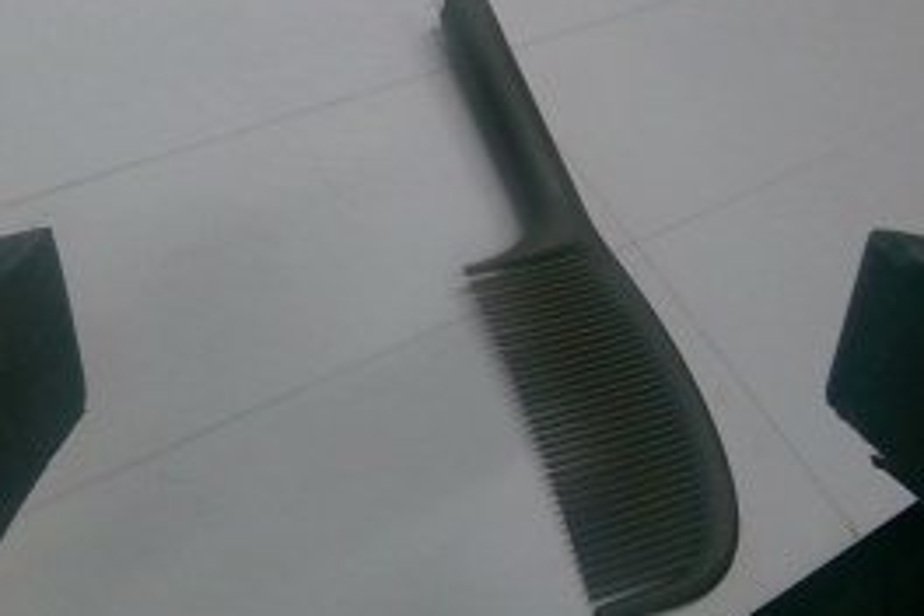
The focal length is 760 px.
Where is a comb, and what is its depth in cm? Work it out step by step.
Pixel: (593, 379)
Endpoints: (485, 324), (625, 270)
Apparent span = sqrt((625 - 485)**2 + (324 - 270)**2) = 150 px
Actual span ~ 4.8 cm
Depth = focal length * actual span / apparent span = 760 * 4.8 / 150 = 24.3 cm
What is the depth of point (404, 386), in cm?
21.7
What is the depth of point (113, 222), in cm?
23.1
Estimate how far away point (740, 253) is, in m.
0.253
